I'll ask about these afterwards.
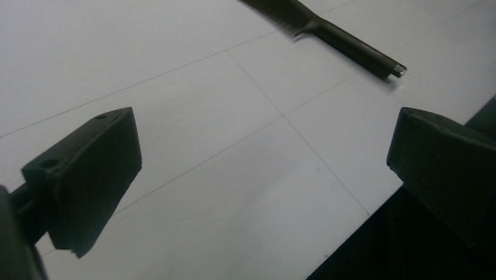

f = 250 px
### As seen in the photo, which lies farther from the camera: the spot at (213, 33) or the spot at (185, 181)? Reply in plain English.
Of the spot at (213, 33) and the spot at (185, 181), the camera is farther from the spot at (213, 33).

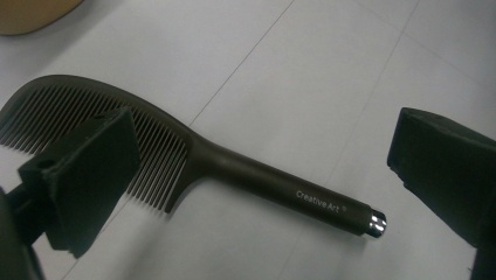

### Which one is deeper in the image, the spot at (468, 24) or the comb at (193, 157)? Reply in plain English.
Of the comb at (193, 157) and the spot at (468, 24), the camera is farther from the spot at (468, 24).

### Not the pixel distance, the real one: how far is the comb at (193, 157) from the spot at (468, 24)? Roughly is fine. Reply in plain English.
Measured point to point, the comb at (193, 157) and the spot at (468, 24) are 285 millimetres apart.

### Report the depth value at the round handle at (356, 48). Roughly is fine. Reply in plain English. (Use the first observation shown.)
Looking through the camera, the round handle at (356, 48) is about 266 millimetres away.

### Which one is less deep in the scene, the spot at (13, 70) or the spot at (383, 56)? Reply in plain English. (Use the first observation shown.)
Looking at the spot at (13, 70) and the spot at (383, 56), the camera sits closer to the spot at (13, 70).

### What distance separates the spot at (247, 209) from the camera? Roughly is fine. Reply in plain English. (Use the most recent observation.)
The camera sees the spot at (247, 209) at a depth of 146 millimetres.

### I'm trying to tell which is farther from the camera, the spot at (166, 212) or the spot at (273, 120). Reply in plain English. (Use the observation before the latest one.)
Given the spot at (166, 212) and the spot at (273, 120), the farther one from the lens is the spot at (273, 120).

